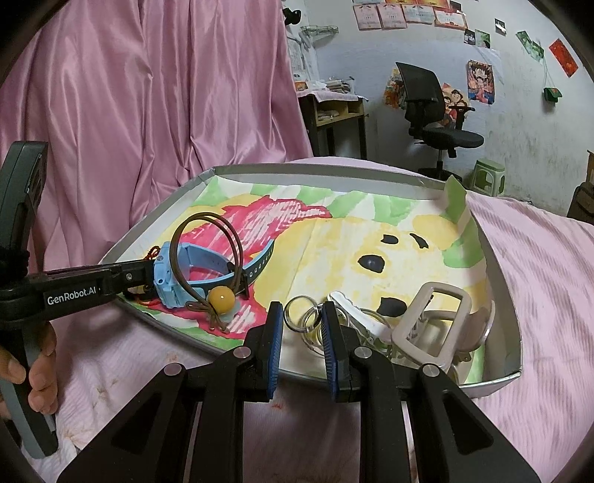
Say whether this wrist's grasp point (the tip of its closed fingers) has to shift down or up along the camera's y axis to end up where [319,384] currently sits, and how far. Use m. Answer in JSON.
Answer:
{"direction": "down", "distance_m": 0.034}

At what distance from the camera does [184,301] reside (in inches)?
5.71

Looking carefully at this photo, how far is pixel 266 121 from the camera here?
2.609ft

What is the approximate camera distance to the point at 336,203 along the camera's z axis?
26.8 cm

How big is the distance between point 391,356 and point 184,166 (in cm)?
80.7

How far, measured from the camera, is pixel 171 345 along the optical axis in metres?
0.13

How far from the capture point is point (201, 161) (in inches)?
26.37

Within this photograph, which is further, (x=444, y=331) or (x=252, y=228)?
(x=252, y=228)

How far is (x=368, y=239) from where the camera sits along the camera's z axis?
211 mm

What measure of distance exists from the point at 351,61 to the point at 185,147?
1621 mm

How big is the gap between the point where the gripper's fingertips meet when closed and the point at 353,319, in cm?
3.6

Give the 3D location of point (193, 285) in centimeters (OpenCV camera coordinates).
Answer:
(-7.0, 2.3, 14.1)

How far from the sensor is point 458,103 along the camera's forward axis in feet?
3.89

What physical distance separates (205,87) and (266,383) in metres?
0.93

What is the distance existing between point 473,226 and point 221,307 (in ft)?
0.75

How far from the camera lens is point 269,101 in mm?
759

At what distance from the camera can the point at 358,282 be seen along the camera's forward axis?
0.17m

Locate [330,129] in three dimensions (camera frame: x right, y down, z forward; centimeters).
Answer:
(28.4, -107.6, 181.2)

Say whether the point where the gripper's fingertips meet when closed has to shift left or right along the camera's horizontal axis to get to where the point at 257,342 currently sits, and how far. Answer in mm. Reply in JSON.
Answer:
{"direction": "left", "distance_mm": 18}

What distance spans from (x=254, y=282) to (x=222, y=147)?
2.267ft

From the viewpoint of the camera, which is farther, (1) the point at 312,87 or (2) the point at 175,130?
(1) the point at 312,87

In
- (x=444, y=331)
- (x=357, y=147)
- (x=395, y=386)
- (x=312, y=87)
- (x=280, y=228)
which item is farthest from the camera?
(x=357, y=147)

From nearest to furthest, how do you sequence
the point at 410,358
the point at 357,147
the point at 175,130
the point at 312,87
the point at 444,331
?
the point at 410,358 < the point at 444,331 < the point at 175,130 < the point at 312,87 < the point at 357,147

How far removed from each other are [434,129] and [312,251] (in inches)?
60.65

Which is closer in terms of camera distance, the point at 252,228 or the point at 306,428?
the point at 306,428

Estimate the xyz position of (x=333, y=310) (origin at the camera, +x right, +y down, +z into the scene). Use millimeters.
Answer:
(17, 29, 108)

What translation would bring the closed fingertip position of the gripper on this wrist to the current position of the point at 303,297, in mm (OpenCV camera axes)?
(3, -3, 33)
